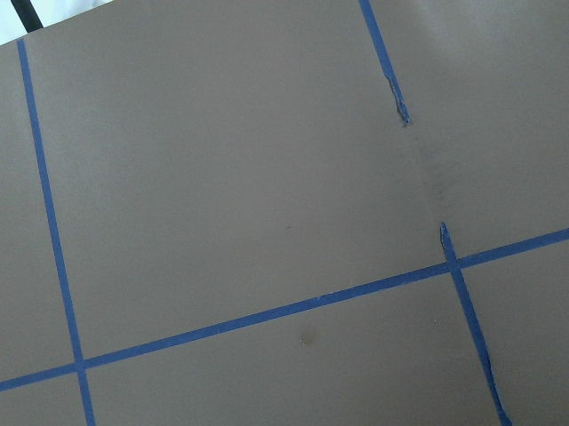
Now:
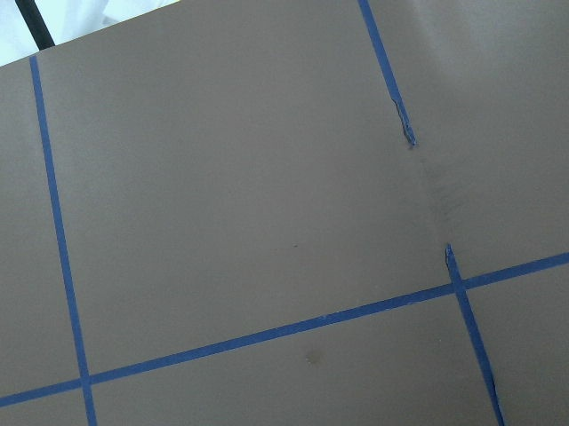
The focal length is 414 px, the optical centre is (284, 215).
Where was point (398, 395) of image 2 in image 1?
[393, 375]
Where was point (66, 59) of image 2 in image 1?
[54, 42]
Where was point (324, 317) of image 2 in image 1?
[318, 298]
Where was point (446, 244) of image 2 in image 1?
[441, 223]
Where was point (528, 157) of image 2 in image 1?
[525, 133]
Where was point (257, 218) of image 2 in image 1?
[249, 200]
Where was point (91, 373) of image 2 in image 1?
[85, 357]
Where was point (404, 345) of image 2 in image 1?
[399, 325]
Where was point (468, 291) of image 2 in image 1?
[463, 270]
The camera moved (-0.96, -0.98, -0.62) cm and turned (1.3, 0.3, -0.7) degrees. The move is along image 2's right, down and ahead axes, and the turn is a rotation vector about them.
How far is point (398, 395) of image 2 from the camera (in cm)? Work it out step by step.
Same point in image 1: (393, 375)
Lens distortion: small
With the camera's turn undone = (393, 375) rotated by (-1.3, -0.3, 0.7) degrees = (390, 387)
Parallax in x = 390 - 398 = -8 px, too small to triangulate
Estimated depth: about 39.6 cm
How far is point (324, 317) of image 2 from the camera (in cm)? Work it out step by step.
Same point in image 1: (318, 298)
Lens distortion: small
With the camera's turn undone = (318, 298) rotated by (-1.3, -0.3, 0.7) degrees = (315, 308)
Parallax in x = 315 - 324 = -9 px, too small to triangulate
Estimated depth: about 41.6 cm
